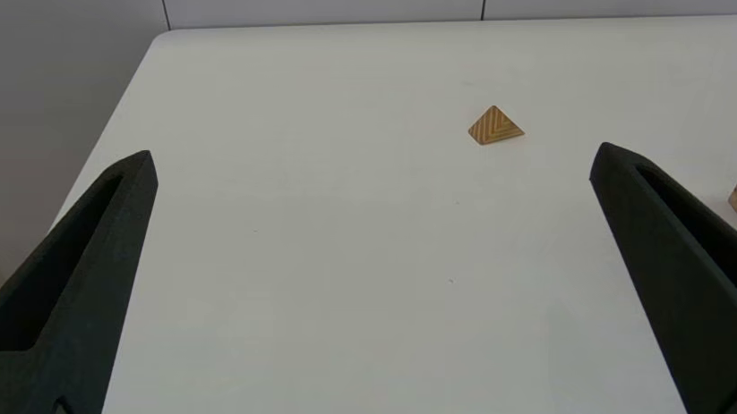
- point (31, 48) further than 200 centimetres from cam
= no
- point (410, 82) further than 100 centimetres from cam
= no
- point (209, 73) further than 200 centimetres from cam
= no
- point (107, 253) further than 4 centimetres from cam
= yes
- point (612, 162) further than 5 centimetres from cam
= yes
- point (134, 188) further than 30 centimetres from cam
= no
